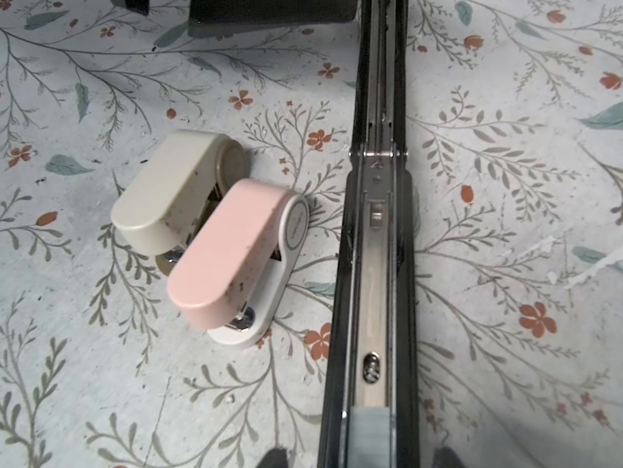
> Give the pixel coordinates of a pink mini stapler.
(x=232, y=252)
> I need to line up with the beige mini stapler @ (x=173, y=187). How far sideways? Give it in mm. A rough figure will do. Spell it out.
Seventy-two millimetres left
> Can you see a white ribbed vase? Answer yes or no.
No
